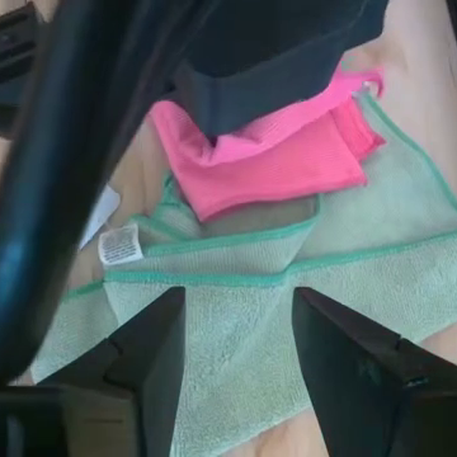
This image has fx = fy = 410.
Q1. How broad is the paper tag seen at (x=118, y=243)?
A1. 0.9 inches

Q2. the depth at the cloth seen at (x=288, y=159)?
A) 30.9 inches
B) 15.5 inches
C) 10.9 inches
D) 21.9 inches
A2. C) 10.9 inches

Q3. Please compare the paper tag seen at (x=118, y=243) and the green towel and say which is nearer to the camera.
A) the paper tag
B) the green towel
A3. A) the paper tag

